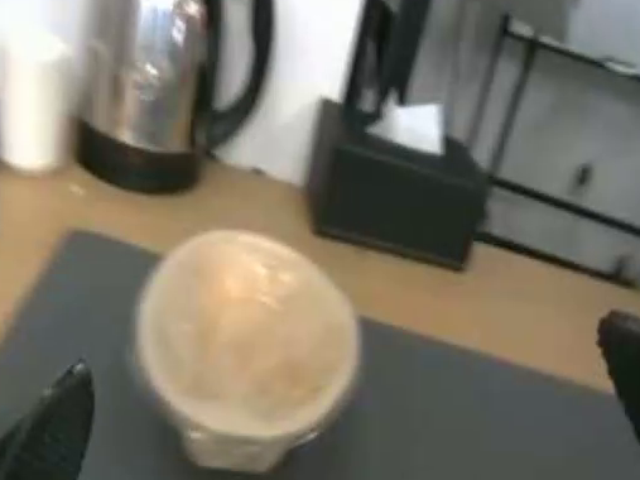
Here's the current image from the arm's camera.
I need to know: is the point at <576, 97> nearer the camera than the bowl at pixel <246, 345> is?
no
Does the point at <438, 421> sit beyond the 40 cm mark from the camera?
yes
